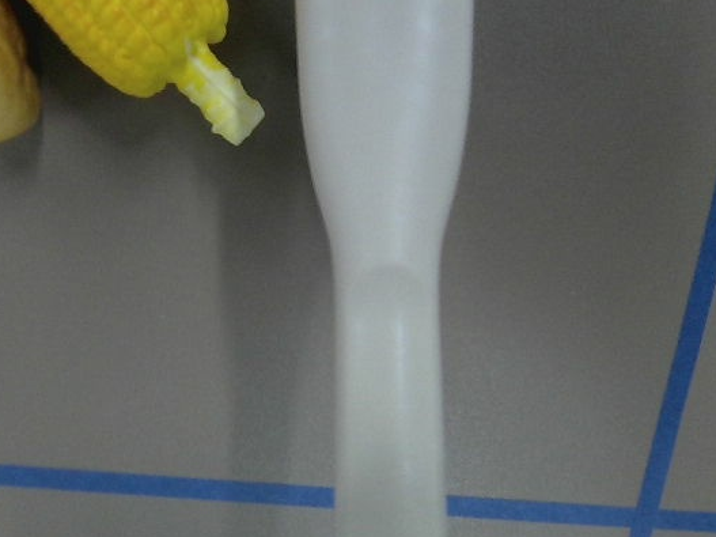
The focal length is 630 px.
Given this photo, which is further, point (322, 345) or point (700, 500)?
point (700, 500)

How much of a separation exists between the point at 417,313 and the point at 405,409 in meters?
0.019

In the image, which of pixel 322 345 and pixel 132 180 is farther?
pixel 322 345

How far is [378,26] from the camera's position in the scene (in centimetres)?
12.0

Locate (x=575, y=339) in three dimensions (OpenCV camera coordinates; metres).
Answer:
(0.090, 0.029, 0.264)

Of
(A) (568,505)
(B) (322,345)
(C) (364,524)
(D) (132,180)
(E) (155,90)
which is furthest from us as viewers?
(A) (568,505)

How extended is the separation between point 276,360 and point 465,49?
0.533 ft

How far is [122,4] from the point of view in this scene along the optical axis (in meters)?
0.175

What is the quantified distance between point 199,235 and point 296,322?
0.052 m

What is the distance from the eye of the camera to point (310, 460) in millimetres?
269

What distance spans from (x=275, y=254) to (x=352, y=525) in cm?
14.0

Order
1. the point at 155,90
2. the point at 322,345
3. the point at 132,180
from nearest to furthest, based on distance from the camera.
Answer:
the point at 155,90, the point at 132,180, the point at 322,345

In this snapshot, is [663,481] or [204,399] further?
[663,481]

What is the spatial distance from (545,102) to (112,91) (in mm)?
161

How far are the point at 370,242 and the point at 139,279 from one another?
0.152 meters

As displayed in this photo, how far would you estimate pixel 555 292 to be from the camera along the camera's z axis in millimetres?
258

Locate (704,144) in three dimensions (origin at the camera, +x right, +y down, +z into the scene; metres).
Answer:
(0.133, -0.048, 0.247)

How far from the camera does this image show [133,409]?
258 millimetres

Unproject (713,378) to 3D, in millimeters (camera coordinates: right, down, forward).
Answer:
(150, 47, 272)

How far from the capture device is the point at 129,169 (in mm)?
234

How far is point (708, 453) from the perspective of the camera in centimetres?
28.1

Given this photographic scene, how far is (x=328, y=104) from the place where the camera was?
0.408ft

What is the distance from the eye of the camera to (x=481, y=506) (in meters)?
0.280
